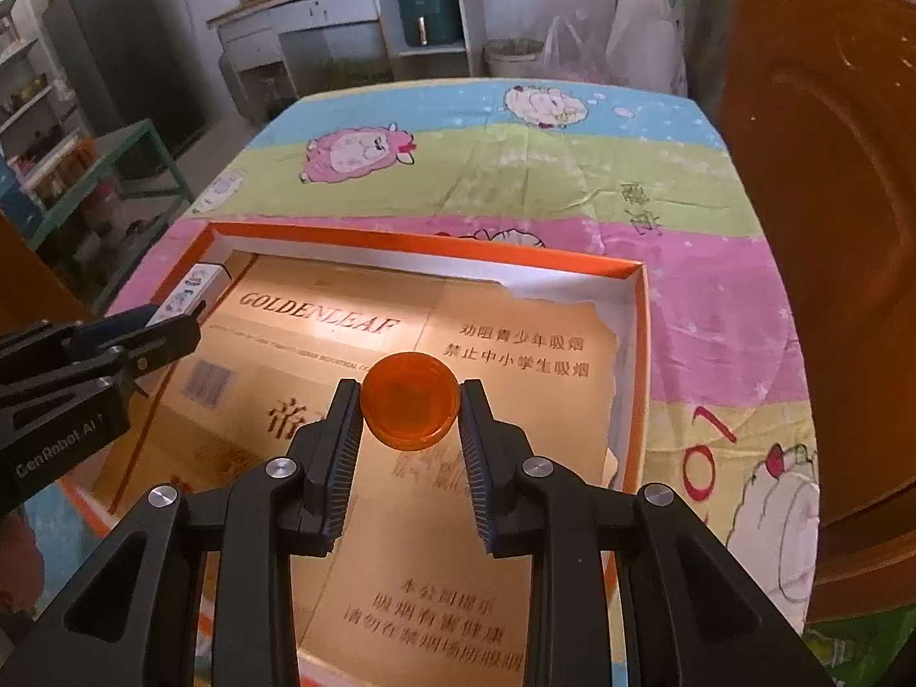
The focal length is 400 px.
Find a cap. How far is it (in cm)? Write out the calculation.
Position in the image: (411, 394)
Edge pixels: (409, 352), (409, 450)
Span in pixels = 450 - 352 = 98 px
Physical span ≈ 3.0 cm
Distance = focal length × physical span / span in pixels = 400 × 3.0 / 98 = 12.2 cm
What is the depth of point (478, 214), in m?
0.278
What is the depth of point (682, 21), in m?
0.828
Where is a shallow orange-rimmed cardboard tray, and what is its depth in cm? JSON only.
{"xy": [407, 603], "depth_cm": 13.0}
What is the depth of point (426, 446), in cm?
11.5
